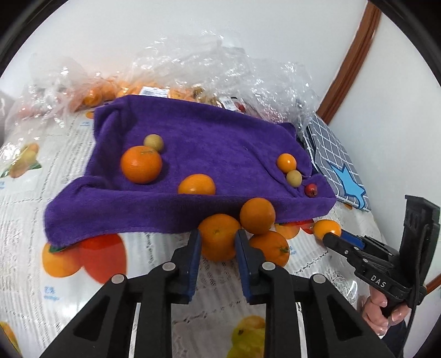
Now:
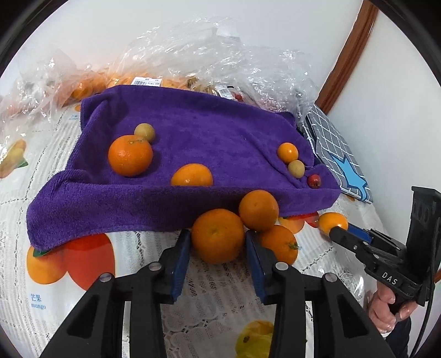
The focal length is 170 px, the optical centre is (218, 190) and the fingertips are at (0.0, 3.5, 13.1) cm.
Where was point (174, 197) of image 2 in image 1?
[181, 204]
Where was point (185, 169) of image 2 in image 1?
[191, 178]
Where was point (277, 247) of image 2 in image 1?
[269, 250]
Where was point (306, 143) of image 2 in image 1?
[305, 153]
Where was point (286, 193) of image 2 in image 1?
[283, 201]
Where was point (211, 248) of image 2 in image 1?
[212, 248]
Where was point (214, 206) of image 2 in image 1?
[216, 212]
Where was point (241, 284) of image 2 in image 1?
[238, 282]
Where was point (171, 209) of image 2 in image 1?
[178, 214]
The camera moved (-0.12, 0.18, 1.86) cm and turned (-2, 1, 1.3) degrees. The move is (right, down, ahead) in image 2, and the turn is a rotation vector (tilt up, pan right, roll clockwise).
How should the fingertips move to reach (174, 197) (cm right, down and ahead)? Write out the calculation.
In image 1: (181, 204)
Lens distortion: small
Without the rotation = (181, 204) rotated by (2, -1, -1.3) degrees = (178, 199)
Parallax in x = 178 - 174 = 4 px, too small to triangulate
Depth by eye ≈ 11.2 cm
Right of the camera = (x - centre x) × depth / focal length = (174 - 218) × 11.2 / 170 = -2.9 cm
Down from the camera = (y - centre y) × depth / focal length = (197 - 190) × 11.2 / 170 = 0.5 cm
From the fingertips = (right, down, depth) - fingertips = (-2.9, 0.5, 11.2) - (0.0, 3.5, 13.1) = (-2.9, -3.0, -1.9) cm
Would closing now pinch that exact spot? no
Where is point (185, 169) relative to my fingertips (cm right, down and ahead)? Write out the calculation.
In image 1: (191, 178)
Lens distortion: small
Without the rotation = (191, 178) rotated by (2, -1, -1.3) degrees = (188, 173)
Parallax in y = 173 - 169 = 4 px, too small to triangulate
Depth by eye ≈ 13.6 cm
Right of the camera = (x - centre x) × depth / focal length = (185 - 218) × 13.6 / 170 = -2.6 cm
Down from the camera = (y - centre y) × depth / focal length = (169 - 190) × 13.6 / 170 = -1.7 cm
From the fingertips = (right, down, depth) - fingertips = (-2.6, -1.7, 13.6) - (0.0, 3.5, 13.1) = (-2.6, -5.2, 0.5) cm
Would closing now pinch that exact spot? no
